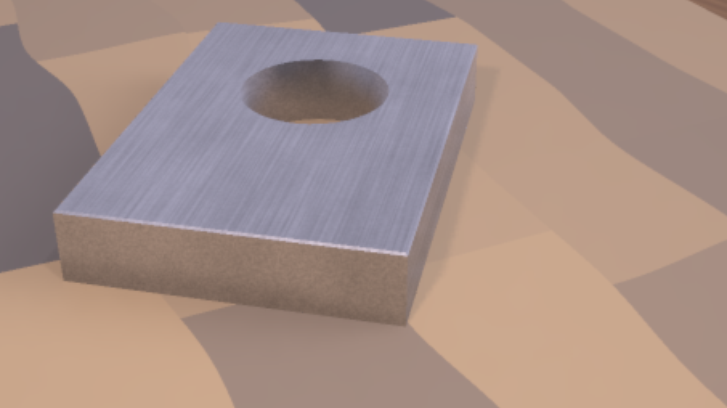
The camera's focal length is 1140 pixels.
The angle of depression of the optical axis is 31°.
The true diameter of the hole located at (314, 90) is 1.5 inches.
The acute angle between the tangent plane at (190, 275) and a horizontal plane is 90°.
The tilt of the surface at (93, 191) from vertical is 90°.
